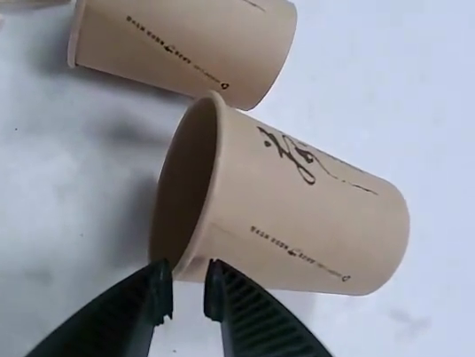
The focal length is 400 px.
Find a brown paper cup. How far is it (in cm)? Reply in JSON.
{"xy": [253, 199], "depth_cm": 12.4}
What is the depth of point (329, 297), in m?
0.195
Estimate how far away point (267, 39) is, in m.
0.164
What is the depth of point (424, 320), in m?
0.201
